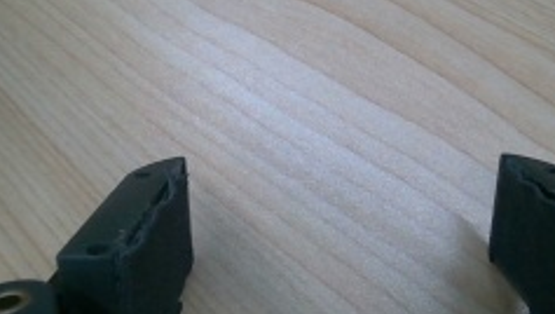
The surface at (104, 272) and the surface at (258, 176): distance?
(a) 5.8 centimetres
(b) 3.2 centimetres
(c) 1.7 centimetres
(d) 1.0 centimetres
(a)

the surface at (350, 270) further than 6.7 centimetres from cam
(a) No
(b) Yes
(b)

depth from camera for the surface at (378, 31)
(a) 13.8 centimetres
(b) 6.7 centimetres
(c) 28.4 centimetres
(a)

